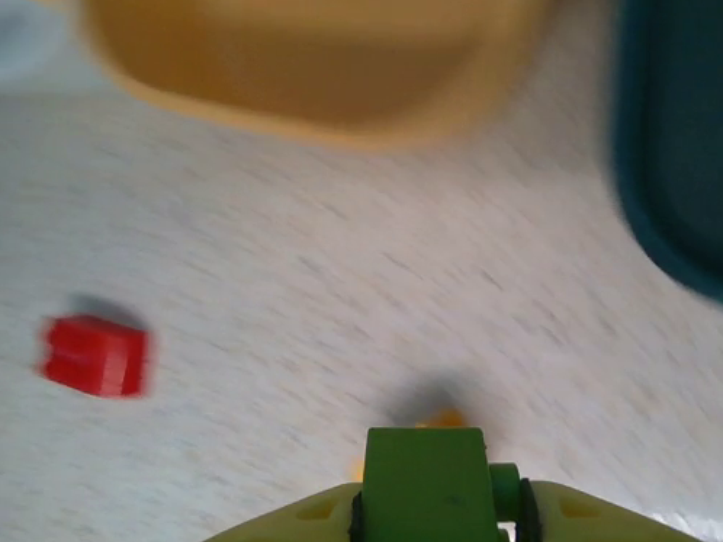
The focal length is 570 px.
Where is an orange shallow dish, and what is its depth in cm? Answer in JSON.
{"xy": [391, 50], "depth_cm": 22.8}
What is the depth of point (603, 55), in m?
0.21
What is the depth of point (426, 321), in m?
0.24
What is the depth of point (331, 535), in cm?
7.1
